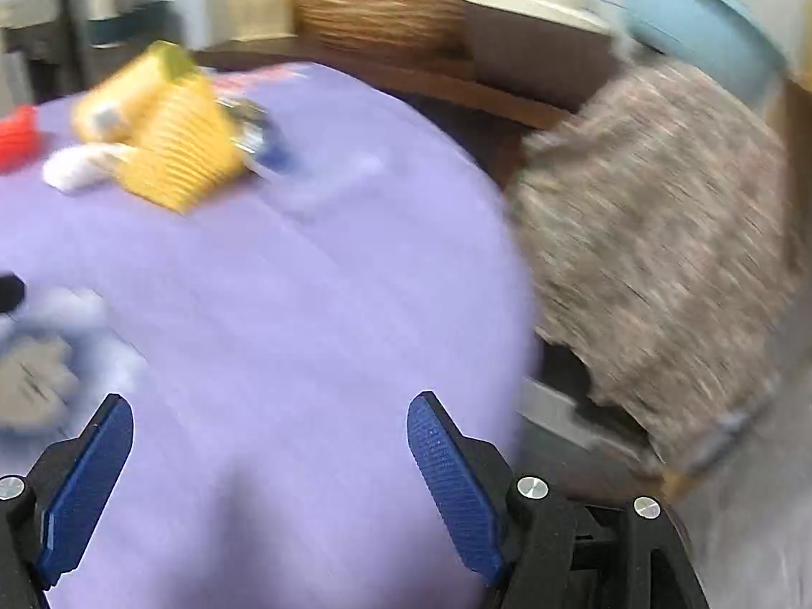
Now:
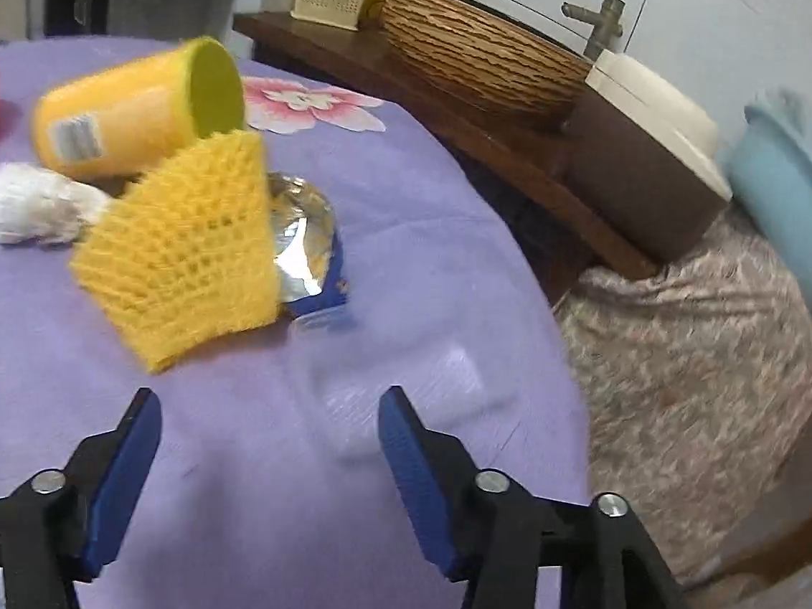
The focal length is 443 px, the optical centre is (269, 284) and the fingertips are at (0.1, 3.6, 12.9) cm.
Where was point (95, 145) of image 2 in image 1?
[119, 119]
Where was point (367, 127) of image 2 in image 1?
[291, 77]
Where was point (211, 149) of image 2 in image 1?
[188, 89]
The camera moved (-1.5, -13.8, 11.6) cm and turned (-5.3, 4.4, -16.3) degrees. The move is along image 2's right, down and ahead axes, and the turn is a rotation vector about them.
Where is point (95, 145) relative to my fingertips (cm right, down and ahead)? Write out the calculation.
Same point in image 1: (119, 119)
Lens distortion: too large to triangulate
Depth by eye: about 21.3 cm
Right of the camera: about -9.2 cm
Down from the camera: about -7.3 cm
From the fingertips = (right, down, depth) - fingertips = (-9.2, -7.3, 21.3) - (0.1, 3.6, 12.9) = (-9.3, -10.9, 8.4) cm
Would closing now pinch that exact spot? no
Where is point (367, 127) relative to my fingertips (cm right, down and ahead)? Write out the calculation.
Same point in image 1: (291, 77)
Lens distortion: too large to triangulate
Depth by eye: about 32.4 cm
Right of the camera: about 7.7 cm
Down from the camera: about -12.2 cm
From the fingertips = (right, down, depth) - fingertips = (7.7, -12.2, 32.4) - (0.1, 3.6, 12.9) = (7.6, -15.8, 19.5) cm
Would closing now pinch that exact spot? no
